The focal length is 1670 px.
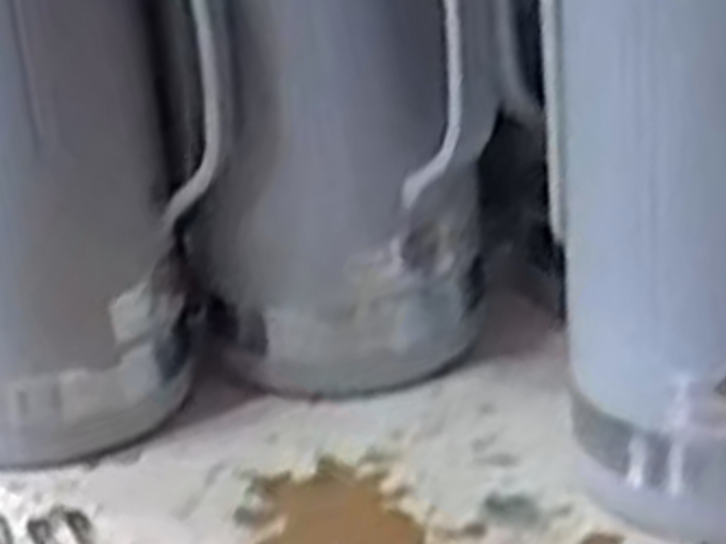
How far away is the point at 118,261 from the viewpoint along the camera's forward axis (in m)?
0.871

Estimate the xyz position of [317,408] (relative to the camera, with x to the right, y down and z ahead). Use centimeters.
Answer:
(-2.4, 7.3, 89.6)

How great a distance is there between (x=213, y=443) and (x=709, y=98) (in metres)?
0.360

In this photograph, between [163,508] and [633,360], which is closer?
[633,360]

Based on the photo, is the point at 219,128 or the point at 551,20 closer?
the point at 551,20

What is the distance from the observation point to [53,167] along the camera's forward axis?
0.847 metres

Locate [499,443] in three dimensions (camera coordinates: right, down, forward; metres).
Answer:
(0.068, 0.086, 0.843)

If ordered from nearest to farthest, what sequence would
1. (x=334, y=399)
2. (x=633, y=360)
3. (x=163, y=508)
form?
(x=633, y=360)
(x=163, y=508)
(x=334, y=399)

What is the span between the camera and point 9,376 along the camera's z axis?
0.859 meters

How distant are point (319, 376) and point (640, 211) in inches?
10.83

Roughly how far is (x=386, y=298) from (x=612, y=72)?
0.263 meters

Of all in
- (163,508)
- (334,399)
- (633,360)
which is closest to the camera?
(633,360)

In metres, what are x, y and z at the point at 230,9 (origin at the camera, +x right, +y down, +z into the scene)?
(-0.065, -0.128, 0.824)

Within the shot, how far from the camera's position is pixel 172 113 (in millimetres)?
851

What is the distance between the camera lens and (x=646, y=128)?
2.172 ft

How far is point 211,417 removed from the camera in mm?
911

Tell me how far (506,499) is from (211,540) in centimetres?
14.1

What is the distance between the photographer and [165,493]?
2.737ft

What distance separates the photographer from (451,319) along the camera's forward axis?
0.915m

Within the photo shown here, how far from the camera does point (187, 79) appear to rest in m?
0.842

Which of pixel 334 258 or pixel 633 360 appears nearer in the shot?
pixel 633 360

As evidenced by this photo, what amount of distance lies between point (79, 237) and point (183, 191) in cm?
5.9
